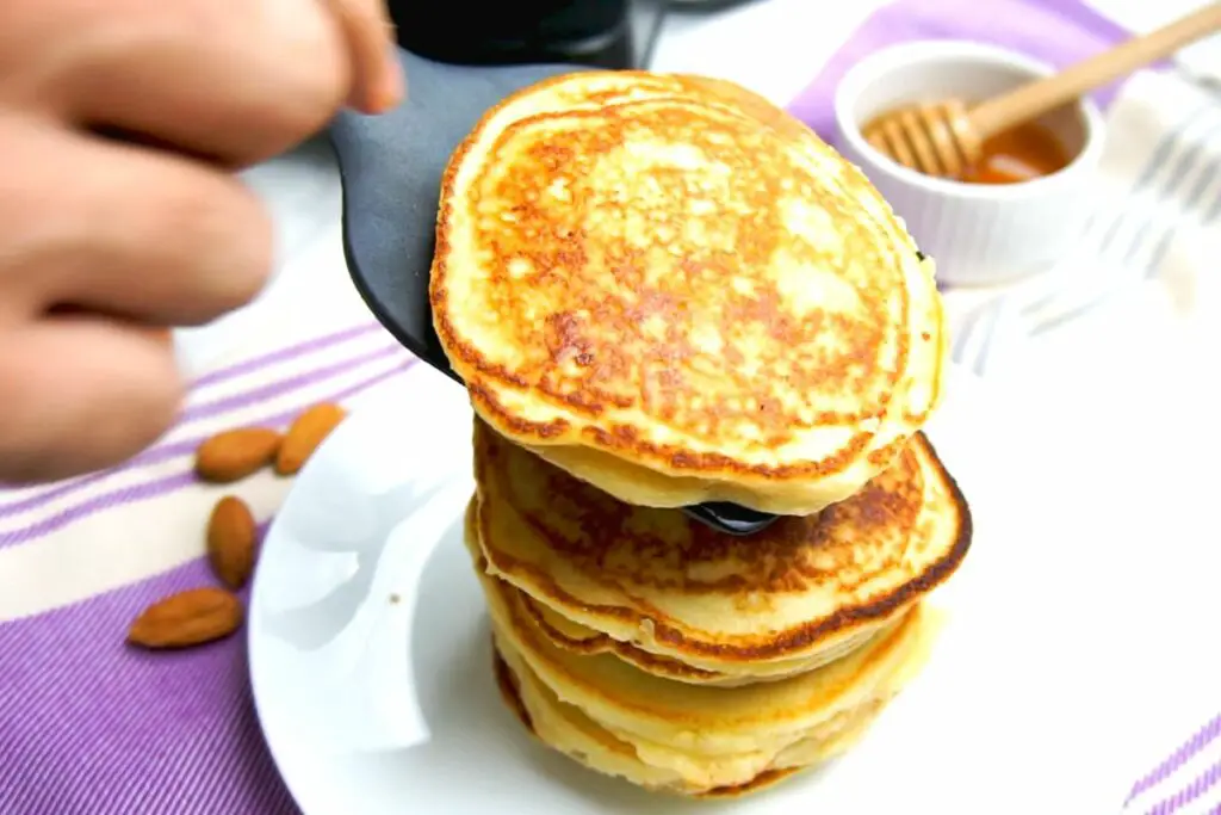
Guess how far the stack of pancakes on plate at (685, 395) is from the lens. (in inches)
11.7 inches
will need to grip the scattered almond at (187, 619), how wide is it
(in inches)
0.4 inches
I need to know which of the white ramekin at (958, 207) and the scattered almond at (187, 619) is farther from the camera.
The white ramekin
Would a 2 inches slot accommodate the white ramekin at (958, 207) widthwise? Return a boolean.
False
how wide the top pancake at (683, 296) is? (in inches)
3.6 inches
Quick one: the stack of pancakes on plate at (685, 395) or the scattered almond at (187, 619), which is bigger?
The stack of pancakes on plate
